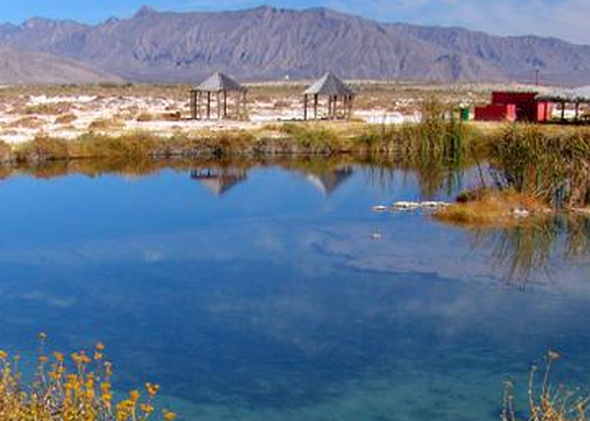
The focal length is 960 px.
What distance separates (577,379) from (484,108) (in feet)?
94.3

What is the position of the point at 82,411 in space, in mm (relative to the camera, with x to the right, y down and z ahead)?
(-1447, 1373, 6406)

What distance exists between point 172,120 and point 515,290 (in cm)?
3361

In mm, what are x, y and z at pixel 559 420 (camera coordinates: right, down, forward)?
(1820, 1453, 6740)

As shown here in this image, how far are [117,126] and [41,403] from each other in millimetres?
33199

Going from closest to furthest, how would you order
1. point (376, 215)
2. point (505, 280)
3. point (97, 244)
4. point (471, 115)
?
point (505, 280) < point (97, 244) < point (376, 215) < point (471, 115)

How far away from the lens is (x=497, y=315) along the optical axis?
39.9ft

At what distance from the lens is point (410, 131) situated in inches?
1244

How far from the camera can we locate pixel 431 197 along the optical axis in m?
23.6

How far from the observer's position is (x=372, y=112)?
56870mm

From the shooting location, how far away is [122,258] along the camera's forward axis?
15.8 m

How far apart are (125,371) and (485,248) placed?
910cm

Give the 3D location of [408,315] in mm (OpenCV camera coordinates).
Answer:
(1415, 1318, 12157)

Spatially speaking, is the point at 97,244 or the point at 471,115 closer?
the point at 97,244

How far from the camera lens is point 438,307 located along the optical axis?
12576 millimetres

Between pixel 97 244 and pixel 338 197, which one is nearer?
pixel 97 244

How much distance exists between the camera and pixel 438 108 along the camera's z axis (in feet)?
99.1

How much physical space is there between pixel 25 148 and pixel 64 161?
1.31m

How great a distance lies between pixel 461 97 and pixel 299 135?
46805 mm

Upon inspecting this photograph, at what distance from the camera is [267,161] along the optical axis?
32234 millimetres

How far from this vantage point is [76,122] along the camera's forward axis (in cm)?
4346

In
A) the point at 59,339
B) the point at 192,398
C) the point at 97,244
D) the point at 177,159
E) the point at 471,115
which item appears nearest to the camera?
the point at 192,398
